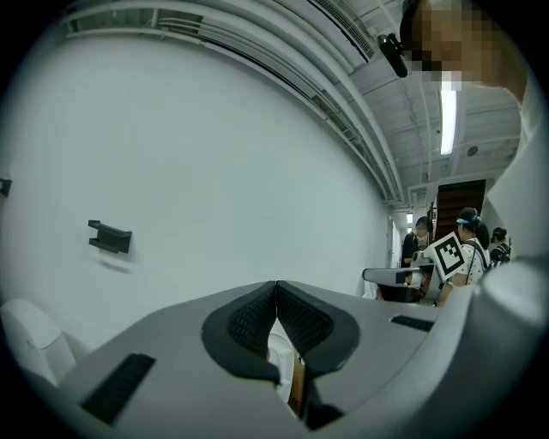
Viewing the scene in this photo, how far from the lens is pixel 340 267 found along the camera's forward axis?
1152 mm

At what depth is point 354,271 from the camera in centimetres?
134.9

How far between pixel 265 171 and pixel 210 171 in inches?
12.49

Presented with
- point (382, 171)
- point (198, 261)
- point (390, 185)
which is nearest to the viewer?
point (198, 261)

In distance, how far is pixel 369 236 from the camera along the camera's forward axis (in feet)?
5.57

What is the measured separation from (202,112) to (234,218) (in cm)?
62.9

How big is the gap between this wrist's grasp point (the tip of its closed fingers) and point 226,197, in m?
0.58

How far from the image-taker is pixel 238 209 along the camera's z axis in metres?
0.65

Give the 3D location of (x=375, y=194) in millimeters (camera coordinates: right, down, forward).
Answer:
(1971, -477, 2114)

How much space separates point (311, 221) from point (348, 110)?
3.876ft

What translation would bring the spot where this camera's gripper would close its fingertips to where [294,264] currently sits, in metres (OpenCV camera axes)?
(0.131, 0.251, 0.714)

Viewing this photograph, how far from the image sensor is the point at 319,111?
1.02m

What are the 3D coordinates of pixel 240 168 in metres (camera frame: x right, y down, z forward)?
(-0.179, -0.273, 0.665)

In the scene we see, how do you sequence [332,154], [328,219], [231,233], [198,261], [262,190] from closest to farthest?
[198,261], [231,233], [262,190], [328,219], [332,154]

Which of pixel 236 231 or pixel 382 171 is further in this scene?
pixel 382 171

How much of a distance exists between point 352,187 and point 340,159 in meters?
0.38

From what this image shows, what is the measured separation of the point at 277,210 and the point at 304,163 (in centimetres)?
48.4

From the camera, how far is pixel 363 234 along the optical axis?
1.54 meters

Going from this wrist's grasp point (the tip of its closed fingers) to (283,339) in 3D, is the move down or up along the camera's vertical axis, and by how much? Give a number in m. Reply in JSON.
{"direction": "down", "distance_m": 0.445}

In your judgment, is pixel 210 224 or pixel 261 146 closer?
pixel 210 224

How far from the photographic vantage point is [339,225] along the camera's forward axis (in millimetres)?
1174

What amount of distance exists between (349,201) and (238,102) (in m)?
1.42

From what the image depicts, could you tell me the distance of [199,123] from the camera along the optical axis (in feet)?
1.77

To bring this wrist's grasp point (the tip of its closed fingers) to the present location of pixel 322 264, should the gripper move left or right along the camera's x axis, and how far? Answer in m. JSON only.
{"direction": "right", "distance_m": 0.387}

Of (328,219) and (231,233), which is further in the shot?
(328,219)

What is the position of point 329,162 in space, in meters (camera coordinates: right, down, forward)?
(0.567, -0.569, 1.186)

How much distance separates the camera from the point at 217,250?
1.879ft
